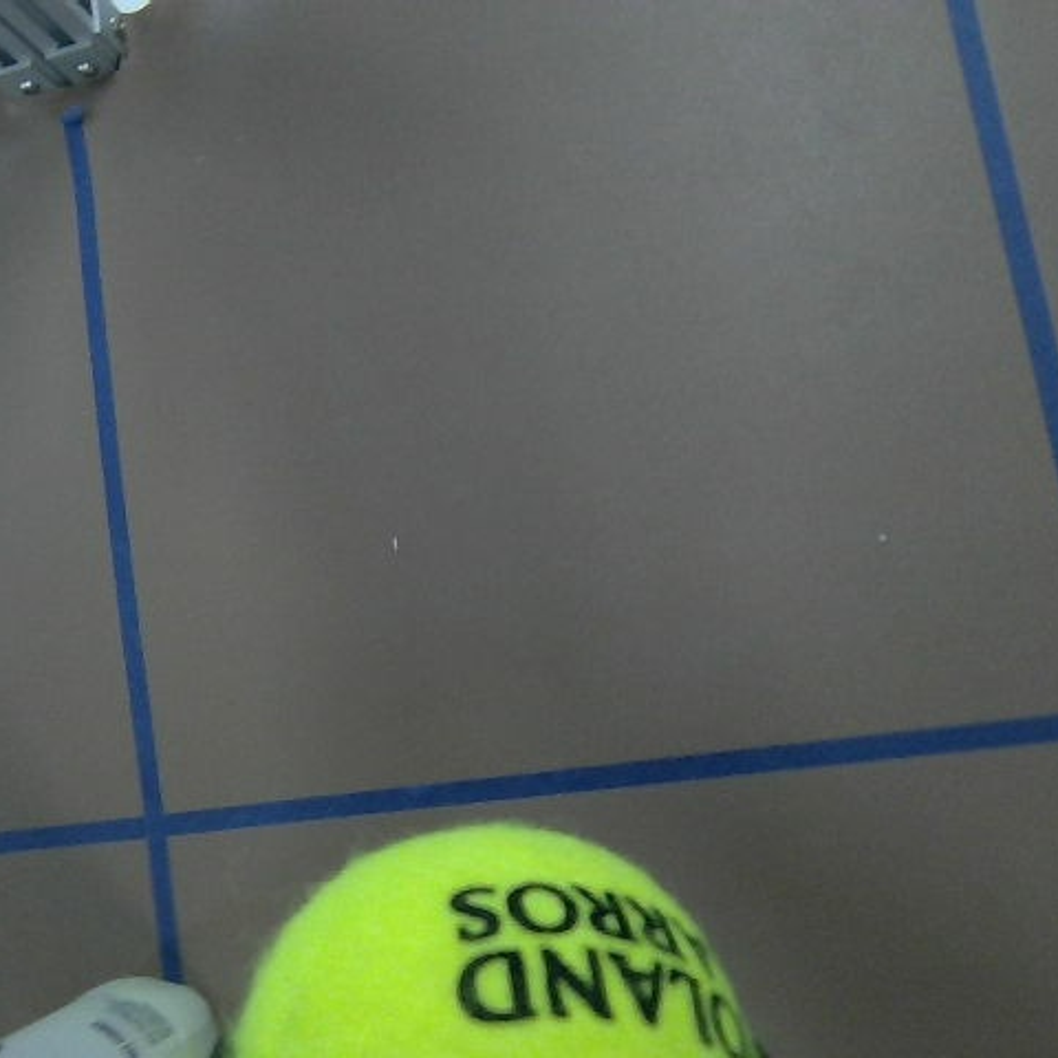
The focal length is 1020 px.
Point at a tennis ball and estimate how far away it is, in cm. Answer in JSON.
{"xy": [494, 937], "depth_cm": 11.9}
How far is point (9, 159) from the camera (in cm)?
52.5
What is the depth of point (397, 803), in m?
0.43
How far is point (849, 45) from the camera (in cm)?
41.7
